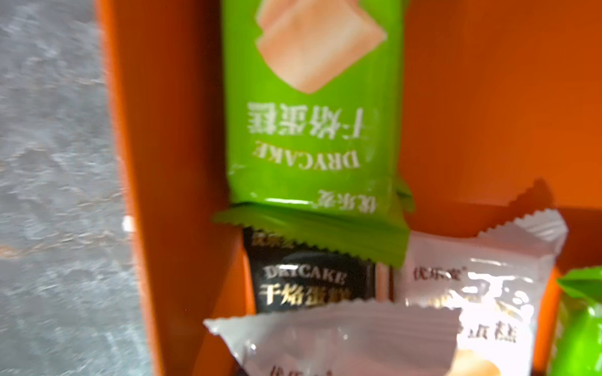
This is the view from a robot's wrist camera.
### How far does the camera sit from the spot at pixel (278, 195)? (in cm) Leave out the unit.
9.2

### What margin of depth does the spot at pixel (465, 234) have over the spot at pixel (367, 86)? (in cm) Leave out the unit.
3.6

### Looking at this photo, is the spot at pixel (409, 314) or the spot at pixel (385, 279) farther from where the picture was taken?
spot at pixel (385, 279)

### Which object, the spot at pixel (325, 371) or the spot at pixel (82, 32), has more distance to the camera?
spot at pixel (82, 32)

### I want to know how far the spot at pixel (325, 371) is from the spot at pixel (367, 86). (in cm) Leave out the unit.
6.2

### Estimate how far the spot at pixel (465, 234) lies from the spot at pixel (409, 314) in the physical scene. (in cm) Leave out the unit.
5.5

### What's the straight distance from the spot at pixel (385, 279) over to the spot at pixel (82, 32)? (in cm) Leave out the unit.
13.0

